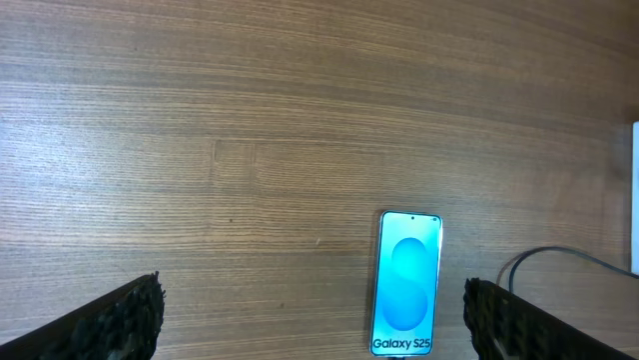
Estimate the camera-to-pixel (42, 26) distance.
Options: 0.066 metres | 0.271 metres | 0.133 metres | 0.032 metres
0.271 metres
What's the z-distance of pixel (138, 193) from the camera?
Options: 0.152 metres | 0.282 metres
0.282 metres
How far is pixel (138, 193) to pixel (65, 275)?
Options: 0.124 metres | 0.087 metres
0.087 metres
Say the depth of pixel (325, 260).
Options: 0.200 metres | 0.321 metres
0.321 metres
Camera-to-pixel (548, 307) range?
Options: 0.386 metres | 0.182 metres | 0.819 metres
0.386 metres
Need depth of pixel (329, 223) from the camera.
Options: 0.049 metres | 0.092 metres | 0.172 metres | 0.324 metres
0.324 metres
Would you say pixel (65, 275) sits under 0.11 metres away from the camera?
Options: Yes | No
No
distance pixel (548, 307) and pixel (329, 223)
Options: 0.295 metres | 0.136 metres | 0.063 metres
0.295 metres
